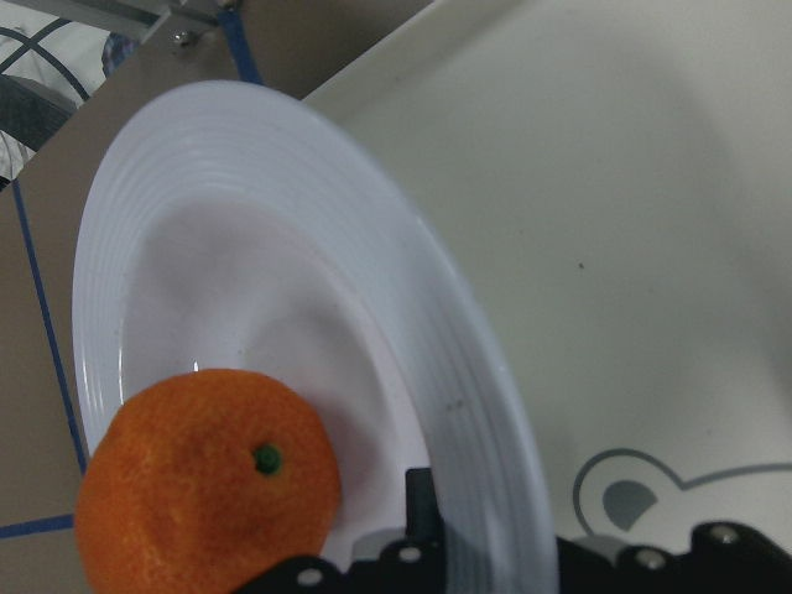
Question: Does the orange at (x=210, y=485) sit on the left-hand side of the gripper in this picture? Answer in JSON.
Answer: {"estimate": true}

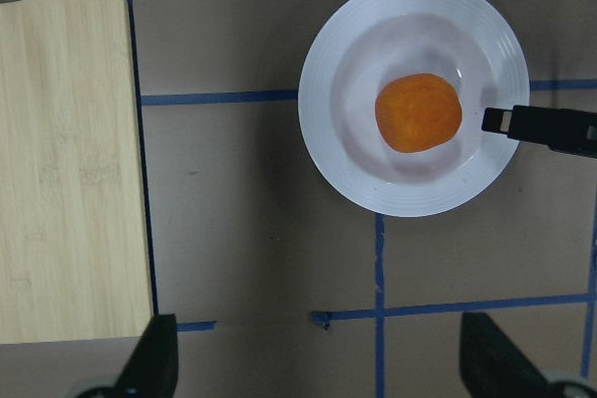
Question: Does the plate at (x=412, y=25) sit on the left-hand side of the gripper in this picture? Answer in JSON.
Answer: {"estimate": false}

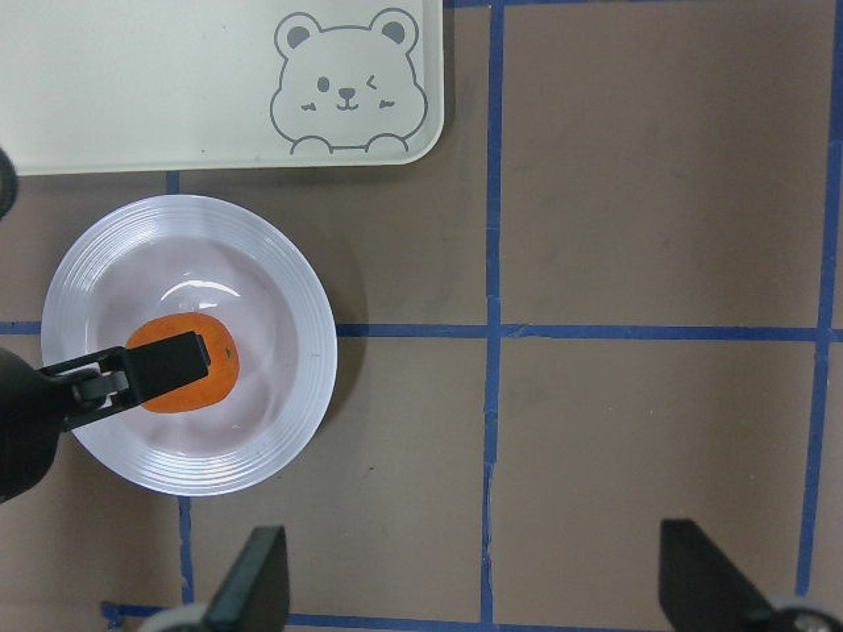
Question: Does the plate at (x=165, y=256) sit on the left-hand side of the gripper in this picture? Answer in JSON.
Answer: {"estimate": true}

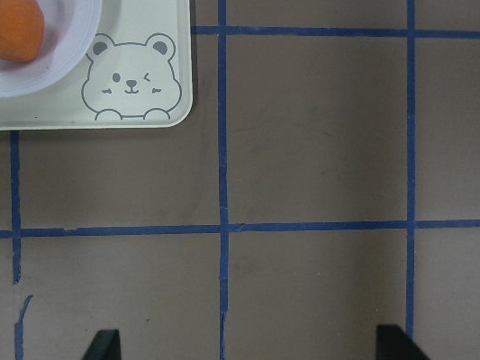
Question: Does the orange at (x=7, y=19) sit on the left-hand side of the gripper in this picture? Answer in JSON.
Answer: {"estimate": true}

